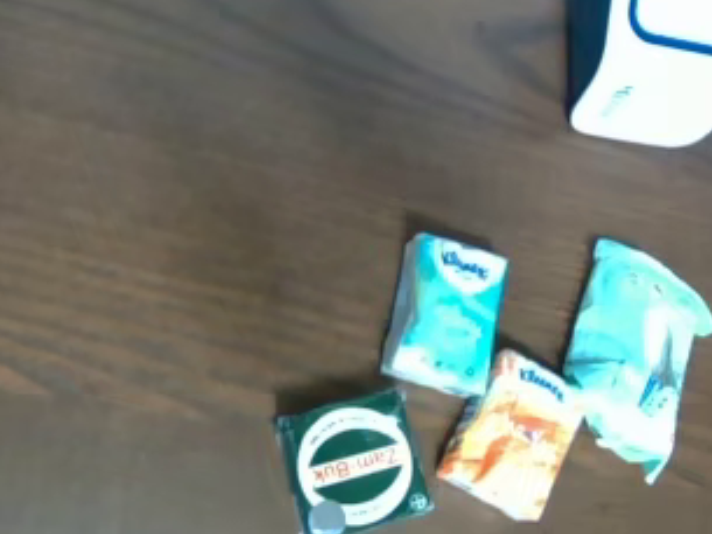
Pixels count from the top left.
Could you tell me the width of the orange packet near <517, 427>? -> around 5.5 cm
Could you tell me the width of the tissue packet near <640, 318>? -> around 6.0 cm
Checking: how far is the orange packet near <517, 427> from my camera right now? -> around 37.6 cm
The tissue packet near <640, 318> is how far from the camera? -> around 40.0 cm
